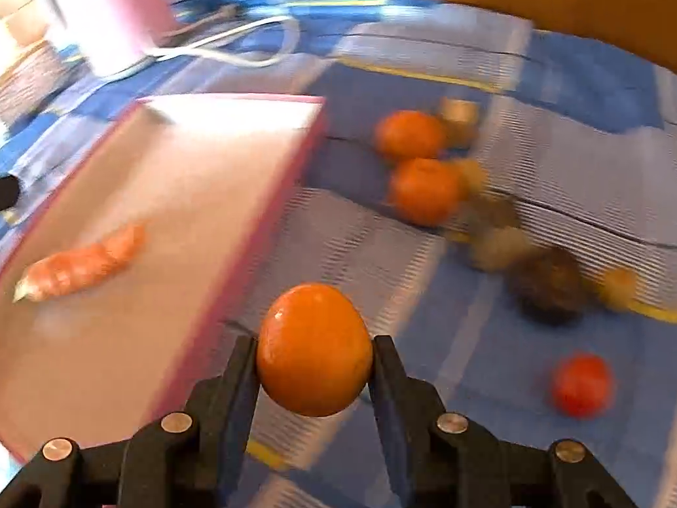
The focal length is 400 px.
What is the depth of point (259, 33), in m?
0.452
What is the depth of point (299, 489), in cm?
15.0
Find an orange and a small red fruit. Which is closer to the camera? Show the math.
Orange: pixel (312, 347), depth ≈ 10.1 cm
Small red fruit: pixel (581, 389), depth ≈ 13.7 cm
Comparison: 10.1 < 13.7
Closer: orange
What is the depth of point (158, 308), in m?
0.225
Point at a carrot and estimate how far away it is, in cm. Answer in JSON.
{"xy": [72, 271], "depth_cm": 22.5}
